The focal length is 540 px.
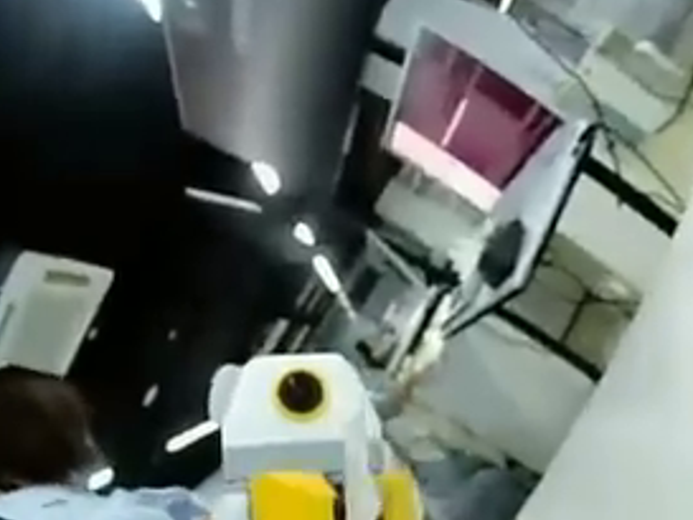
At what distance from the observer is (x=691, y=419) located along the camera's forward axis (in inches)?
11.60

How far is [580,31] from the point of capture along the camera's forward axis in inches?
132.01

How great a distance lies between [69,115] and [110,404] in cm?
259.5

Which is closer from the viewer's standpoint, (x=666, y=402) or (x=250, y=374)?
(x=250, y=374)

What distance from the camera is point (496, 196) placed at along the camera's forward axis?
0.854 metres

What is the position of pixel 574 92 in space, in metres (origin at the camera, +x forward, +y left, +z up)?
(3.645, -1.675, 1.318)

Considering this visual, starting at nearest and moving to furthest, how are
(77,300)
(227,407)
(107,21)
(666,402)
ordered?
(227,407), (666,402), (107,21), (77,300)

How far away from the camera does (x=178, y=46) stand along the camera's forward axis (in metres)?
0.843

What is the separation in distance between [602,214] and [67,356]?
2.881 meters

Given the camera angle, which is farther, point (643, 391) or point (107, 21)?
point (107, 21)

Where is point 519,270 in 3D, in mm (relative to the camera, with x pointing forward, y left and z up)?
(559, -185, -7)

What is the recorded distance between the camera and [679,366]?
0.350 m

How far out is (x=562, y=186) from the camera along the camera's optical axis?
1.912ft

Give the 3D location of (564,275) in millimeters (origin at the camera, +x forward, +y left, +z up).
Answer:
(1990, -852, -34)

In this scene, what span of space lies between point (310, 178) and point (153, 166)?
2323 mm

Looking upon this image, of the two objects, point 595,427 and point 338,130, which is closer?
point 595,427

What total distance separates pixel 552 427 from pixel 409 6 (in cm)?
382.9

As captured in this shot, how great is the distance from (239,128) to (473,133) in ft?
1.448

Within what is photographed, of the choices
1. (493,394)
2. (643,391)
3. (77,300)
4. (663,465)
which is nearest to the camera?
(663,465)

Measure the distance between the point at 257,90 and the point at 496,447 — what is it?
4.766ft

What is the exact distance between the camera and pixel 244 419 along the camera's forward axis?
237mm

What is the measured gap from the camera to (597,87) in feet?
10.417

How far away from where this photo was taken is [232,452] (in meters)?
0.229
